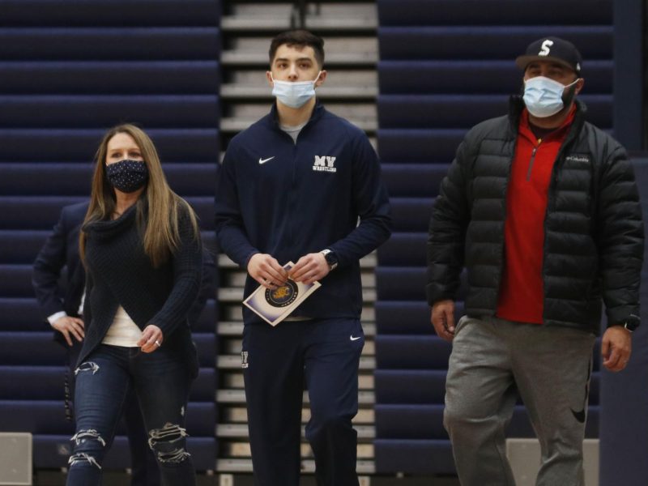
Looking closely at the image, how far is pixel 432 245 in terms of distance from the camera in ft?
35.7

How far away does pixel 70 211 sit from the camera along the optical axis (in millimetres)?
13982

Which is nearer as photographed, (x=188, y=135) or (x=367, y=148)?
(x=367, y=148)

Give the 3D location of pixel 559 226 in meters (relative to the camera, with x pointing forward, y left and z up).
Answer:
(10.21, -0.92, 0.07)

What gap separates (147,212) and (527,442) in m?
4.72

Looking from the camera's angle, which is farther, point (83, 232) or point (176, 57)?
point (176, 57)

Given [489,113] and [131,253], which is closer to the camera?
[131,253]

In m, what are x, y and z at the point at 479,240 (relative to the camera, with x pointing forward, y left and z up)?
(10.46, -0.63, 0.01)

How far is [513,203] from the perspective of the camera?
1042 cm

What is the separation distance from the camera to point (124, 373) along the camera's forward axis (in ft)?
36.6

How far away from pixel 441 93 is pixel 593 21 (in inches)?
40.8

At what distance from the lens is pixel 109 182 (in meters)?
11.6

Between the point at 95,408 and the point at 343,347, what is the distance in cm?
108

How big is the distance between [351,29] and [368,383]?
7.40 feet

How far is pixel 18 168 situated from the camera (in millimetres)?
16543

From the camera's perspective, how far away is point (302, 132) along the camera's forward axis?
11.0 metres

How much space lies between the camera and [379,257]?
631 inches

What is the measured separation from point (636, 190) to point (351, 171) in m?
1.27

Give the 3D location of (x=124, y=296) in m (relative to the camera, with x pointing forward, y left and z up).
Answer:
(11.10, 0.85, -0.23)

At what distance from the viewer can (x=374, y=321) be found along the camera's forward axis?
16126mm

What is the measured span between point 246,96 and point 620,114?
11.5 feet
